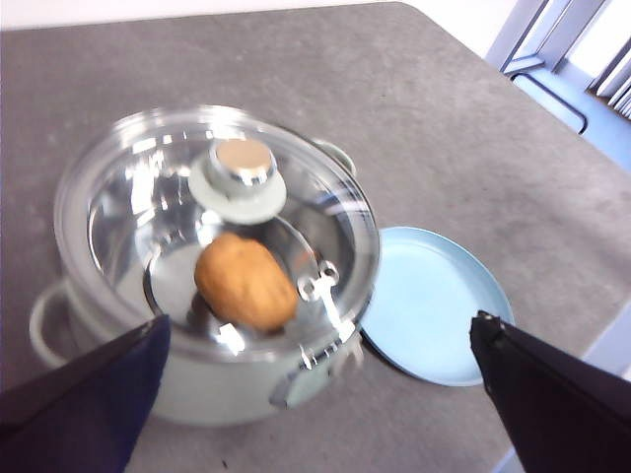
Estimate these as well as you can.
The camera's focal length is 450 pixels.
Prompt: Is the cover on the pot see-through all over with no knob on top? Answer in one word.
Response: No

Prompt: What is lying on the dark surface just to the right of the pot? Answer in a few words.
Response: A light blue plate

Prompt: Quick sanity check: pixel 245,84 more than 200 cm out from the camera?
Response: no

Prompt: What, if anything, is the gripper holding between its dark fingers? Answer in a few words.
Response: Nothing, it is empty

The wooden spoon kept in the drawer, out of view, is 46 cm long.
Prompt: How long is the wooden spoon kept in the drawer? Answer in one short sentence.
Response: The wooden spoon is 46 cm long.

